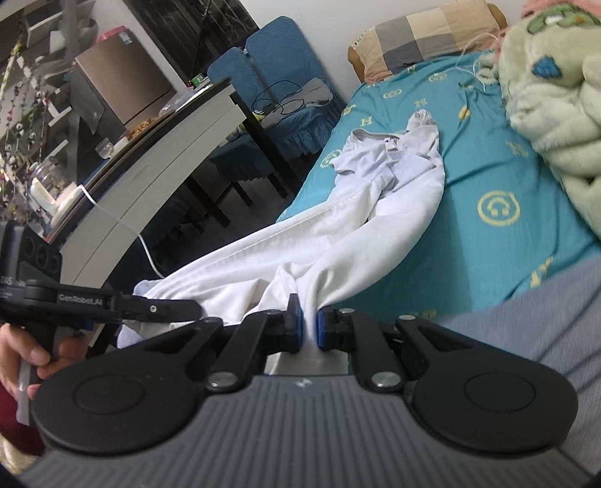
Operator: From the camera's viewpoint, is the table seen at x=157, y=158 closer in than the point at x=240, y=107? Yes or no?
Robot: yes
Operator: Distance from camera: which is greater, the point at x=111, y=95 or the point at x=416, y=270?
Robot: the point at x=111, y=95
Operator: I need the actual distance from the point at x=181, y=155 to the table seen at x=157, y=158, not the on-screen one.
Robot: approximately 3.7 inches
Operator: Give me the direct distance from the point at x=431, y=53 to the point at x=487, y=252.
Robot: approximately 38.4 inches
